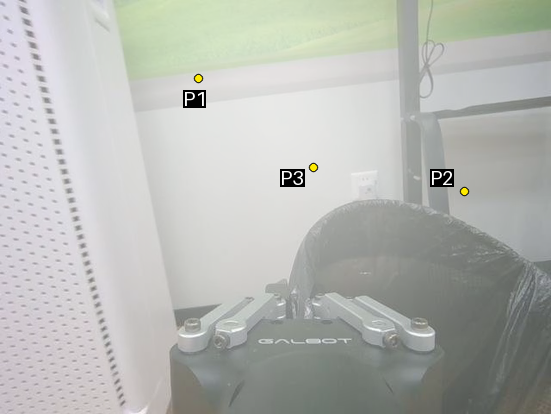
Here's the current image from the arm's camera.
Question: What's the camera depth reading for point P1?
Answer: 0.96 metres

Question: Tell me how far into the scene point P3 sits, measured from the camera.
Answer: 1.04 metres

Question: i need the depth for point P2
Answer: 1.07 metres

